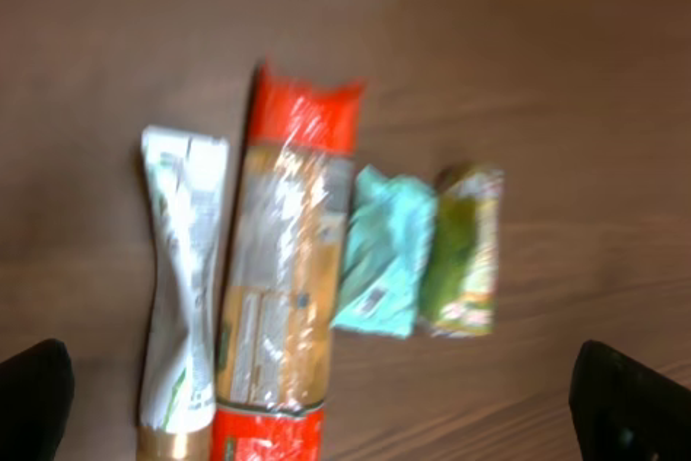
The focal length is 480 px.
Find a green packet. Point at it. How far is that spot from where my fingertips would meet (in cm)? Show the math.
Where the fingertips would meet: at (308, 367), depth ≈ 9.5 cm
Green packet: at (459, 279), depth ≈ 37.2 cm
Ahead = object depth - fingertip depth = 37.2 - 9.5 = 27.7 cm
Right of the fingertips ≈ 11.6 cm
Down from the fingertips ≈ 2.9 cm
Distance = sqrt(ahead^2 + right^2 + down^2) = sqrt(27.7^2 + 11.6^2 + 2.9^2) = 30.2 cm
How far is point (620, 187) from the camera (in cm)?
50.0
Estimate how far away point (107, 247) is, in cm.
32.3
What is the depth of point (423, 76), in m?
0.416
